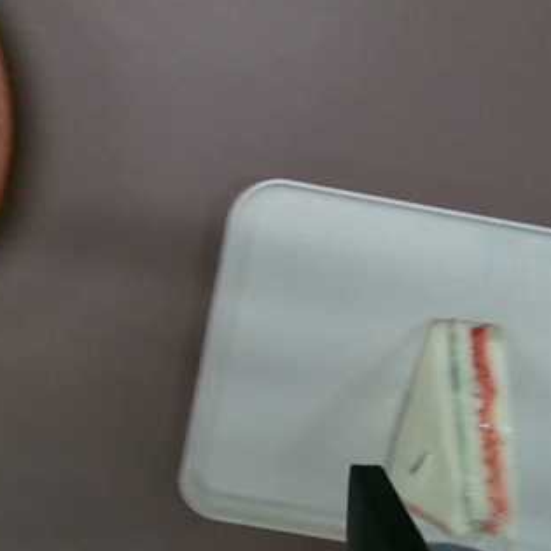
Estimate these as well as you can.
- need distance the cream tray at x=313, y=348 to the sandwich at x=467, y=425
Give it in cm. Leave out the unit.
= 11.5
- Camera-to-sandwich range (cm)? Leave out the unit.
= 44.5
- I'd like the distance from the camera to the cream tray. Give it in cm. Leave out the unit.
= 49.6
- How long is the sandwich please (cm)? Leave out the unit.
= 14.5
